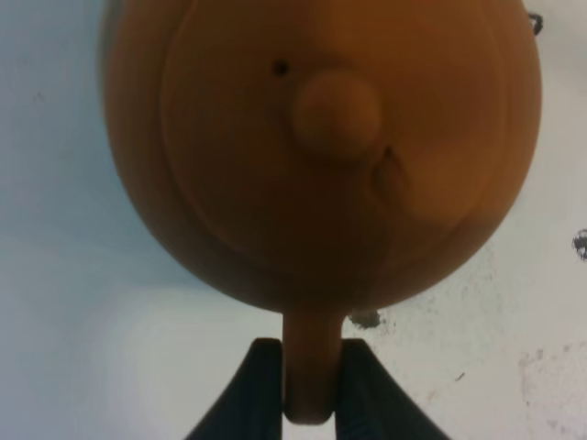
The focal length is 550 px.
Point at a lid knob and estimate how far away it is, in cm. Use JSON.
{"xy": [338, 114], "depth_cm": 9.4}
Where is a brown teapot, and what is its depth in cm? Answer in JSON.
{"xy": [321, 156], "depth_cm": 9.6}
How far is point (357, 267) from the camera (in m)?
0.101
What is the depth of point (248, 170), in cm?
9.8
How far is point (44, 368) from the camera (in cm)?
16.7
